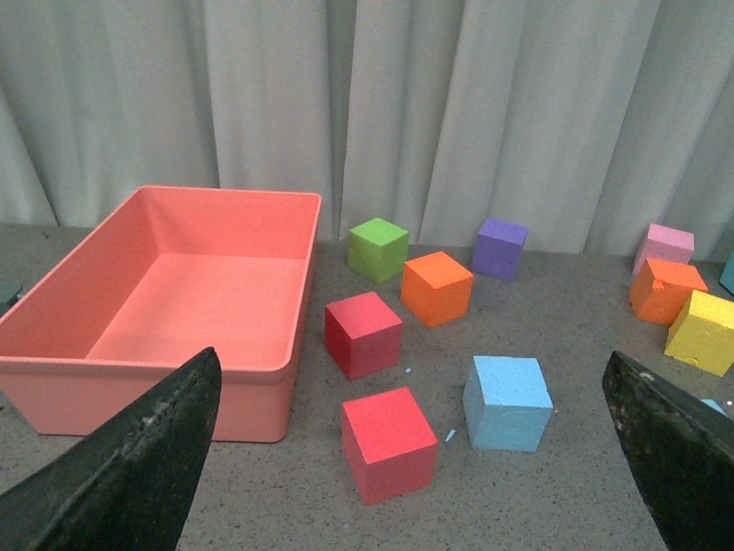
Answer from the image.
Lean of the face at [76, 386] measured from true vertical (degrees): 5°
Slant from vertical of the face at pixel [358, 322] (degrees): 89°
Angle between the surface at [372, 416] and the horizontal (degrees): 2°
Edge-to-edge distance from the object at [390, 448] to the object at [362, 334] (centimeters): 7.4 cm
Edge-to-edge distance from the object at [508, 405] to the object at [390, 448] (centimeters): 5.4 cm
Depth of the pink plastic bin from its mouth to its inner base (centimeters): 10.1 cm
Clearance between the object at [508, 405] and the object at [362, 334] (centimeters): 8.0 cm
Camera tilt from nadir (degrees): 57°
